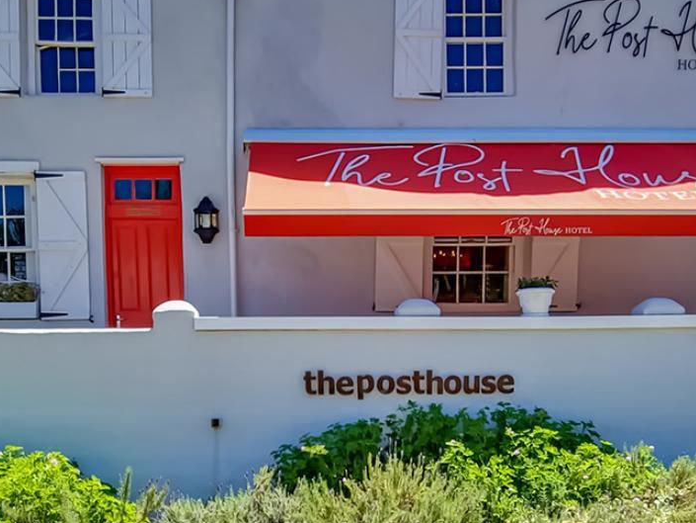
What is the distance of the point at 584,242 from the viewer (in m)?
13.1

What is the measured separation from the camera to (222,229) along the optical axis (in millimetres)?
11699

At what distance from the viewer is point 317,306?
479 inches

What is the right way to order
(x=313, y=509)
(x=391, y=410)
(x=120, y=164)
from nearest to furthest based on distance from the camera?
1. (x=313, y=509)
2. (x=391, y=410)
3. (x=120, y=164)

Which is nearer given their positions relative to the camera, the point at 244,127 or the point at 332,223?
the point at 332,223

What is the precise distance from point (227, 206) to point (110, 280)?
2356mm

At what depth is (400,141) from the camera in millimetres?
11909

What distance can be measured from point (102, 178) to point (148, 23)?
262cm

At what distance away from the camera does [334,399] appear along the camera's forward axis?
8.70 meters

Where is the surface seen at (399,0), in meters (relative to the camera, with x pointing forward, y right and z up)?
(12.41, 0.75, 4.27)

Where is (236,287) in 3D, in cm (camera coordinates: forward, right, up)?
(1178, -193, -45)

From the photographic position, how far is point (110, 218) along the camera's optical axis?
11642 mm

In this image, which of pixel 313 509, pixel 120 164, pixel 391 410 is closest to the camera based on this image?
pixel 313 509

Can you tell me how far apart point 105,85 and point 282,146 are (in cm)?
312

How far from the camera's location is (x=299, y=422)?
8617mm

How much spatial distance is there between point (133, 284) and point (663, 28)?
9.97 meters

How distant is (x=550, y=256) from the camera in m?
12.9

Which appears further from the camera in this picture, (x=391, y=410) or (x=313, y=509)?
(x=391, y=410)

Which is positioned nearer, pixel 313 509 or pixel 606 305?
pixel 313 509

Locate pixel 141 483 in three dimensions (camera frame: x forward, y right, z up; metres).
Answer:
(8.34, -2.59, -2.76)

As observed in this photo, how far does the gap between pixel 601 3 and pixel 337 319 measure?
7903mm

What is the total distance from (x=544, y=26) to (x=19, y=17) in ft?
28.6

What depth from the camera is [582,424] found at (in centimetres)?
882
